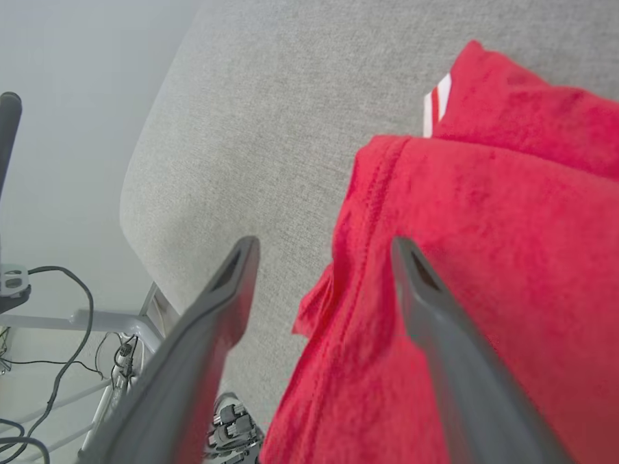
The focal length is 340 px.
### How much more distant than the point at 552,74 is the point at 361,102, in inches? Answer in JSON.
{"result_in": 2.6}

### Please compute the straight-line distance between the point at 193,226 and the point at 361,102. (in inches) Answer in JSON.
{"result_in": 7.1}

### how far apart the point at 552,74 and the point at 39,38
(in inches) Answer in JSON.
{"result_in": 24.0}

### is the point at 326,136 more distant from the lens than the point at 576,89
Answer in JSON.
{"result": true}

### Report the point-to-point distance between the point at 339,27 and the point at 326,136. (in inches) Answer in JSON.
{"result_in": 3.3}

